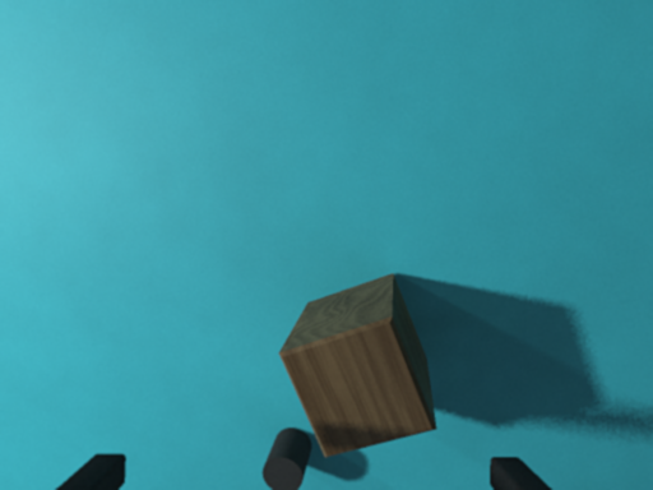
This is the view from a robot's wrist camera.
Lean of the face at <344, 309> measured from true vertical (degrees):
0 deg
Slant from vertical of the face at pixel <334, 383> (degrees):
90 deg
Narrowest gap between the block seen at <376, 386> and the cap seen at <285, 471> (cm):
3.2 centimetres
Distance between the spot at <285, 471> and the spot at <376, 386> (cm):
7.6 centimetres
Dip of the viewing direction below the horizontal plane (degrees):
75 deg
